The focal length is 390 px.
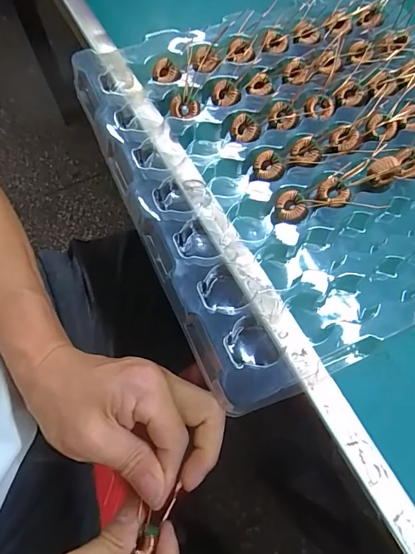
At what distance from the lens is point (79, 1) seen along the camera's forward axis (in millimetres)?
361

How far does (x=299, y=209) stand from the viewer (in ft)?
0.851

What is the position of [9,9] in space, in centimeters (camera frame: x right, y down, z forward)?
(-62.4, -84.2, 126.6)

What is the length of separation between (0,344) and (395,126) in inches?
12.95

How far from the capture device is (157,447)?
0.247m

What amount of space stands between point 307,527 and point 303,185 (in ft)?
2.639

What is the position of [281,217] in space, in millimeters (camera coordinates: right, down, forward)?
(51, -40, 265)

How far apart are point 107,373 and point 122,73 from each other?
0.243m

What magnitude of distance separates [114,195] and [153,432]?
3.256 feet

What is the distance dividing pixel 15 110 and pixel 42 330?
3.984ft

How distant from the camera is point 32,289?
0.283 metres

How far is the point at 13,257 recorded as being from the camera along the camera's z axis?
29.4cm

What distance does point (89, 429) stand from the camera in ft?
0.758

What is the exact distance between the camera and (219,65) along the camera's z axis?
0.315m

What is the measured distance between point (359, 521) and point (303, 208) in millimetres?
800

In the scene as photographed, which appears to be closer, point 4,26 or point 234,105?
point 234,105

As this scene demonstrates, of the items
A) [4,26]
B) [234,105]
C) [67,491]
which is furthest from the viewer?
[4,26]

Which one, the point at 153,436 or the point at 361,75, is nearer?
the point at 153,436

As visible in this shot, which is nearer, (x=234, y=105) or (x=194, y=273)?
(x=194, y=273)

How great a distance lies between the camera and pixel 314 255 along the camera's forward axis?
0.267 m

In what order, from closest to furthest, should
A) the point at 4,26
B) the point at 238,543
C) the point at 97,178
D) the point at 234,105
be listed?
the point at 234,105 → the point at 238,543 → the point at 97,178 → the point at 4,26

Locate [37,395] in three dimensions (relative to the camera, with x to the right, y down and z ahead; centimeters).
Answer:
(-10.7, 7.5, 24.6)

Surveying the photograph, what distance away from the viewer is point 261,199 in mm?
273
